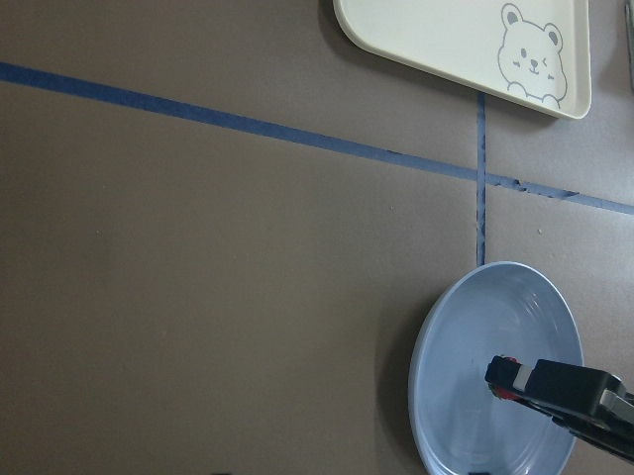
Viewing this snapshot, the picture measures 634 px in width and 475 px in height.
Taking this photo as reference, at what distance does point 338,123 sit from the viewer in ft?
1.11

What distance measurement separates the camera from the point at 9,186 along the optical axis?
9.32 inches

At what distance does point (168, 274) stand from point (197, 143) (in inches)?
3.24

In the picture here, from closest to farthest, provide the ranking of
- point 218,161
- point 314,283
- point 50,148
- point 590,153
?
point 50,148 < point 218,161 < point 314,283 < point 590,153

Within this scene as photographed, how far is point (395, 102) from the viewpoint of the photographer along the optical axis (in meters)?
0.36

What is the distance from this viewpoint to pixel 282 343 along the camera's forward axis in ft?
1.00

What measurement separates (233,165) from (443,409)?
0.803 ft

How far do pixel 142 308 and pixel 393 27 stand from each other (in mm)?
284

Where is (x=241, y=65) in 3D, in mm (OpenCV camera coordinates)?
(-50, -115, 304)

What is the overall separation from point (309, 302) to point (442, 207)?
0.14m

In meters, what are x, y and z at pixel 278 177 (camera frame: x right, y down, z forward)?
(-0.026, -0.042, 0.312)

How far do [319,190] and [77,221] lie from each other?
6.06 inches

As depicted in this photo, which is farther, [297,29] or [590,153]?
[590,153]

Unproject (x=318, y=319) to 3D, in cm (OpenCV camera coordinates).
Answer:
(0.1, 5.5, 31.9)

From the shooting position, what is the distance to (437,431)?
0.36 meters

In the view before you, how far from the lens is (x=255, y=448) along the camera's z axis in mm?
290

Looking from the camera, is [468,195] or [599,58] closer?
[468,195]

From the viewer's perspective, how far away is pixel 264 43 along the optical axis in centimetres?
31.3

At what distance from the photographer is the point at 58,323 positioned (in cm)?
24.3

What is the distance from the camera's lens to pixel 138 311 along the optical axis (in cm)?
26.3

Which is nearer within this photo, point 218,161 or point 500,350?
point 218,161

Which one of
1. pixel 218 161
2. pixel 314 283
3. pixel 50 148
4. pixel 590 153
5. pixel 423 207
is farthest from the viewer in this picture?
pixel 590 153

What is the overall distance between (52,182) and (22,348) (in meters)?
0.09
